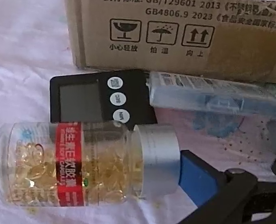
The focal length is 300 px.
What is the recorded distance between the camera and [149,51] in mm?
203

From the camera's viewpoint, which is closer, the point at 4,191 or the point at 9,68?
the point at 4,191

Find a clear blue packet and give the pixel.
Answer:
(212, 96)

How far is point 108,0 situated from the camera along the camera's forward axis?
169mm

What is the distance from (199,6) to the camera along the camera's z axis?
0.170 meters

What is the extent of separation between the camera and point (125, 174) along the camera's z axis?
135 millimetres

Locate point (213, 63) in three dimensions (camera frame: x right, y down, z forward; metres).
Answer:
(0.055, -0.033, 0.210)

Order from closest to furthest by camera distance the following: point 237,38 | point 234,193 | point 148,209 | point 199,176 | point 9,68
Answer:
point 234,193 < point 199,176 < point 148,209 < point 237,38 < point 9,68

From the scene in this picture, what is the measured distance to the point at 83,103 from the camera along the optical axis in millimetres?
197

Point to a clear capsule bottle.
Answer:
(75,164)

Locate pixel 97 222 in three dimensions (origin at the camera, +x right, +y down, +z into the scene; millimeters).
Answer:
(-21, 63, 160)

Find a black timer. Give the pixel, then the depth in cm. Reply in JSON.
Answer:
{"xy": [99, 100], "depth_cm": 19.9}

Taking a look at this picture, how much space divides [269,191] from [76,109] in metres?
0.136

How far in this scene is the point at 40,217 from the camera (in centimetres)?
15.8

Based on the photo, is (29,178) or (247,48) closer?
(29,178)

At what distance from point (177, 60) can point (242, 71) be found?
52 mm

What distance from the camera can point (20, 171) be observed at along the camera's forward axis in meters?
0.124

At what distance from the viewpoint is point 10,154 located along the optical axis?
125mm

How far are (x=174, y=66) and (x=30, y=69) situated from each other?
10.7 cm

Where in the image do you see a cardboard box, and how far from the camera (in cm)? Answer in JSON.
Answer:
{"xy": [212, 37], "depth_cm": 19.0}

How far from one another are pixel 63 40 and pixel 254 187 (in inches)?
7.67
